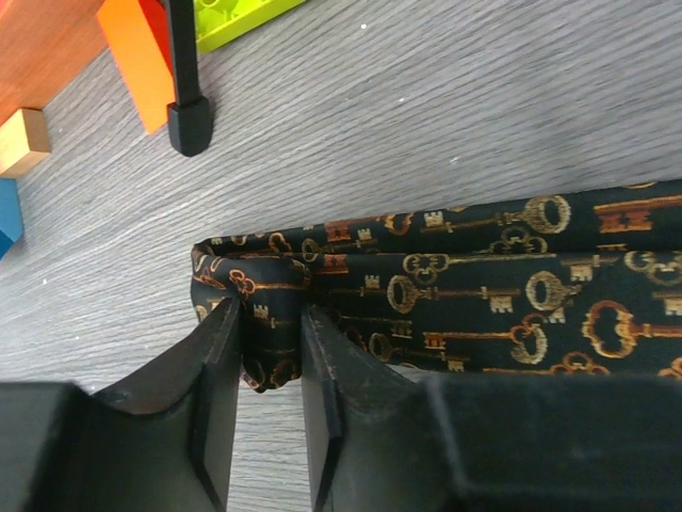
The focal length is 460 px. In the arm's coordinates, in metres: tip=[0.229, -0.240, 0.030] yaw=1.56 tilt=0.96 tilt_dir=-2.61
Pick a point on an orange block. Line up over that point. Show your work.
Orange block: pixel (142, 40)
Going straight down, the gripper lands at: (266, 313)
Gap right in the image ≈ -0.058 m
Gap up in the image ≈ 0.097 m
Image right, in the arm's axes = (cos(yaw), sin(yaw)) = (cos(1.56), sin(1.56)) = (0.011, 1.000)
Image up, in the arm's axes = (-sin(yaw), cos(yaw)) = (-1.000, 0.011)
Move = gap right · image right + gap up · image up = -0.058 · (0.011, 1.000) + 0.097 · (-1.000, 0.011) = (-0.098, -0.057) m
New position = tip + move = (0.229, -0.240) + (-0.098, -0.057) = (0.131, -0.297) m
Length of the move = √((-0.098)² + (-0.057)²) = 0.113 m
Lined up already (within 0.02 m)? 0.113 ≥ 0.02, so no
